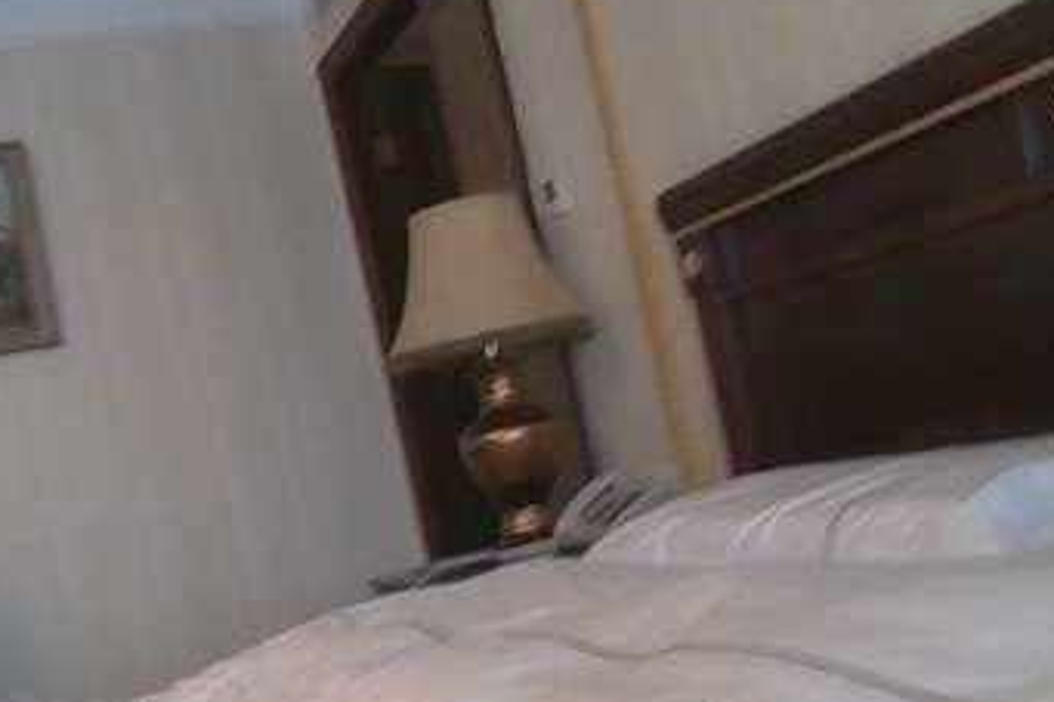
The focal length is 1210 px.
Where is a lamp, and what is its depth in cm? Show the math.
Pixel: (486, 295)
Edge pixels: (470, 471), (510, 196)
Apparent span = √((510 - 470)² + (471 - 196)²) = 278 px
Physical span ≈ 57.5 cm
Depth = focal length · physical span / apparent span = 1210 · 57.5 / 278 = 250.3 cm
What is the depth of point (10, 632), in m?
3.460
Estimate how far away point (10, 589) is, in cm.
347.0
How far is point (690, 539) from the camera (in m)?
1.615
